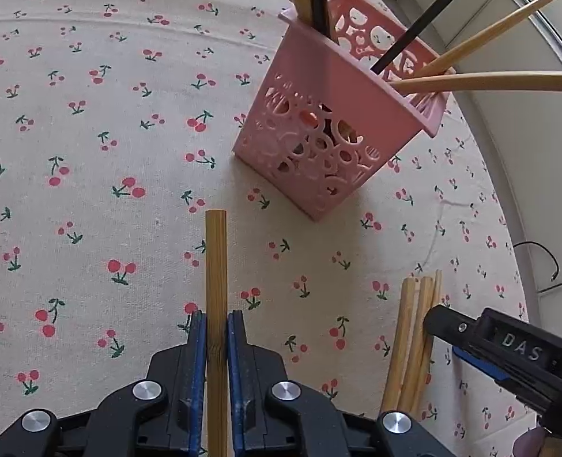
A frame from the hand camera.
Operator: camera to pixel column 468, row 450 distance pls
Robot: approximately 20.0 centimeters
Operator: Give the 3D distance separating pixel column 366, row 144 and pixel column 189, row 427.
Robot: approximately 13.3 centimeters
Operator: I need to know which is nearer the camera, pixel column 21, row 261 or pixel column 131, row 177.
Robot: pixel column 21, row 261
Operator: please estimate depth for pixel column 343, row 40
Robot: approximately 18.7 centimeters
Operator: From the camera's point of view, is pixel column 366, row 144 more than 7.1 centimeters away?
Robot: yes
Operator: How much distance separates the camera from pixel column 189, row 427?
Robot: approximately 6.5 centimeters
